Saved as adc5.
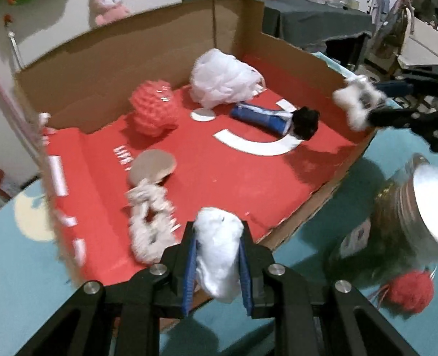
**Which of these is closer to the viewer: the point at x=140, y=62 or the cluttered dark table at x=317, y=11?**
The point at x=140, y=62

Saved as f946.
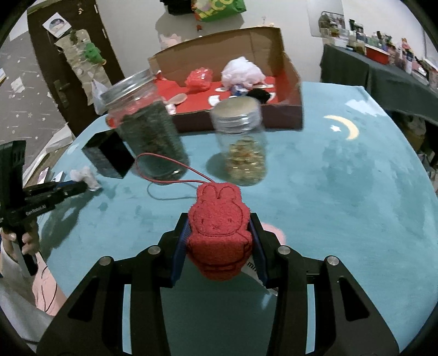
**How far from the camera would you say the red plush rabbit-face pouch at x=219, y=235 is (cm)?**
9.2 centimeters

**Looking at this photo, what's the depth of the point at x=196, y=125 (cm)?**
23.6 centimeters

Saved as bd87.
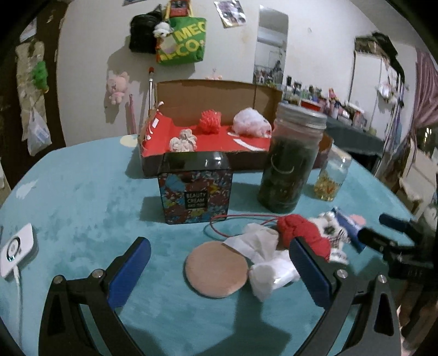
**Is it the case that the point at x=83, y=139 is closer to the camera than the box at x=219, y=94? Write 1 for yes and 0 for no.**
0

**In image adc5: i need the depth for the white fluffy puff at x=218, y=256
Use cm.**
9.5 centimeters

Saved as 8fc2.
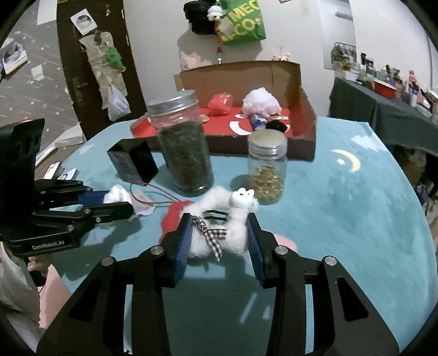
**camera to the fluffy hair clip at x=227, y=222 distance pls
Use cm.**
11.0 centimeters

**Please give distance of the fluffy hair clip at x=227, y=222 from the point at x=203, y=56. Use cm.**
141.2 centimeters

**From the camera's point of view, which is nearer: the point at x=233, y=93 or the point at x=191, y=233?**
The point at x=191, y=233

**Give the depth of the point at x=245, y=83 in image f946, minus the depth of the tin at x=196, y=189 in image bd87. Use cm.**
16.0 centimeters

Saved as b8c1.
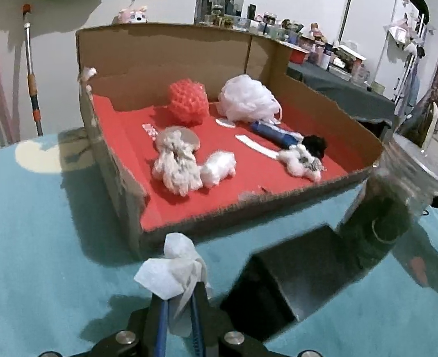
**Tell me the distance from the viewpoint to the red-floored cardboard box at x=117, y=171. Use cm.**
14.7 centimeters

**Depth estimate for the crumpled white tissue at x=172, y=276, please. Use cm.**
10.1 centimeters

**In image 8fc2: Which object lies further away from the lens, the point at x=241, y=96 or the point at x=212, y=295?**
The point at x=241, y=96

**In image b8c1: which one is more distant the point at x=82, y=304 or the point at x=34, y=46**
The point at x=34, y=46

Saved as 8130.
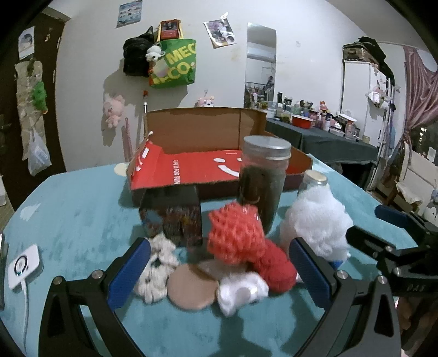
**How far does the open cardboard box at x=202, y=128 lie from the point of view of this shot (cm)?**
45.8 centimeters

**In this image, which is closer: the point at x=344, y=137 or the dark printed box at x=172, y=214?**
The dark printed box at x=172, y=214

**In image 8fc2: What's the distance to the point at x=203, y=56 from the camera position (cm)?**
111.5 centimeters

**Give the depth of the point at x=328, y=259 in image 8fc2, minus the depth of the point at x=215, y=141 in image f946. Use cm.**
-16.3 centimeters

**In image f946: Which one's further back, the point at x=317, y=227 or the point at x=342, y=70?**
The point at x=342, y=70

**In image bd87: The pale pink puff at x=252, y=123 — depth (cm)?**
37.7 centimeters

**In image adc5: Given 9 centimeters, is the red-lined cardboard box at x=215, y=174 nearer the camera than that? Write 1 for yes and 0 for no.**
0

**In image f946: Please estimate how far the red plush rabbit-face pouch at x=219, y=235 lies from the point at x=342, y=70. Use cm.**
102.1 centimeters

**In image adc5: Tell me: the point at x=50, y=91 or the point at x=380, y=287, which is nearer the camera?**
The point at x=380, y=287

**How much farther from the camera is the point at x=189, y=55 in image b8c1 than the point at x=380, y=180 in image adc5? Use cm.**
12.2 centimeters

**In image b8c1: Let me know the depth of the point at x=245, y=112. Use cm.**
35.9 centimeters

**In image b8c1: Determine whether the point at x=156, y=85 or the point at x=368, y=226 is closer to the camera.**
The point at x=368, y=226

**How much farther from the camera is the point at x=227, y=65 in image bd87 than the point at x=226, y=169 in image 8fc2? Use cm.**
77.6 centimeters

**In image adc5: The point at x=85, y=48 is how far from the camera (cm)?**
18.3 centimeters

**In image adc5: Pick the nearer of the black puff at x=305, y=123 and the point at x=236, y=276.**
The point at x=236, y=276

